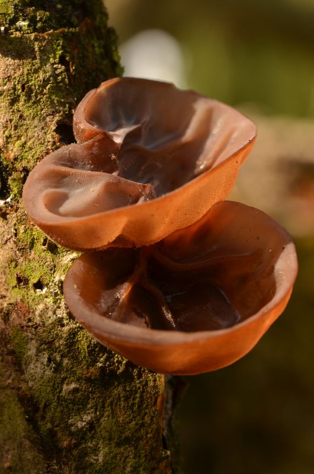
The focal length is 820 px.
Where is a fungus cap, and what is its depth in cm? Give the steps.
Position in the image: (188, 292)
Edges: (79, 320), (296, 262)
Size in pixels = sqrt((296 - 79)**2 + (320 - 262)**2) = 225 px
True size ~ 4.8 cm
Distance = focal length * true size / size in pixels = 820 * 4.8 / 225 = 17.5 cm
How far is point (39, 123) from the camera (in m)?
0.193
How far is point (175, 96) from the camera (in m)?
0.207
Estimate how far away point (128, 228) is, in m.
0.161
